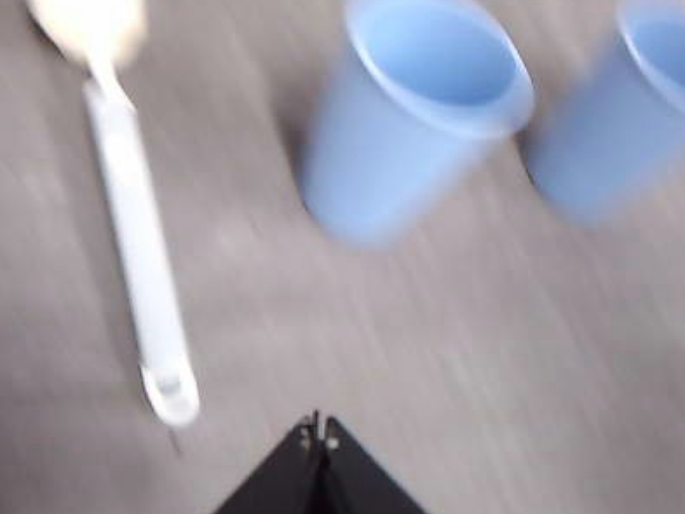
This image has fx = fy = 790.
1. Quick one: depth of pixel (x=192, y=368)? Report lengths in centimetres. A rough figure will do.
Estimated at 33 cm.
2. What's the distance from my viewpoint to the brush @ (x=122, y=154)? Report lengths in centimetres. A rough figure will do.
I'd estimate 36 cm.
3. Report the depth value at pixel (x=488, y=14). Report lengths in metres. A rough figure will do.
Its depth is about 0.56 m.
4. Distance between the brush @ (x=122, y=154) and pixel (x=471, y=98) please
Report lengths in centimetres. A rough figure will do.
I get 16 cm.
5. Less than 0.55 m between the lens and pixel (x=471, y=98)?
yep
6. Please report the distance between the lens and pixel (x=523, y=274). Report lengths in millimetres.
434 mm or so.
